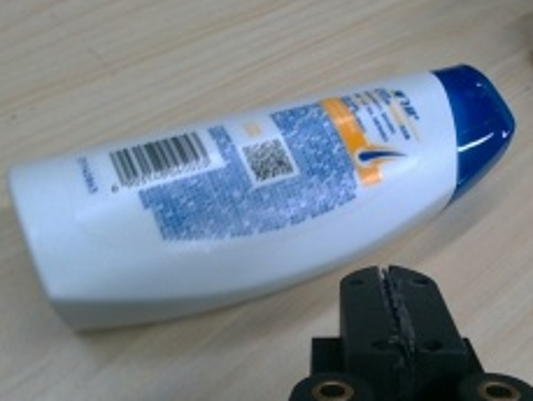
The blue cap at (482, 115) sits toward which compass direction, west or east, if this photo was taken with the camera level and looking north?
East
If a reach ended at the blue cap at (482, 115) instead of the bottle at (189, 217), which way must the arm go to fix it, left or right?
Left
